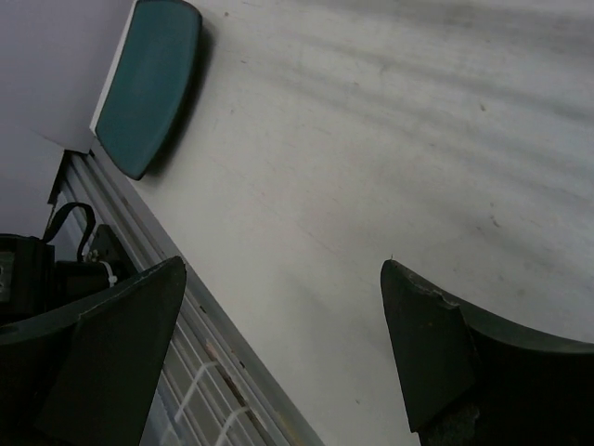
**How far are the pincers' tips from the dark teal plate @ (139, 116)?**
I'd put it at 319mm.

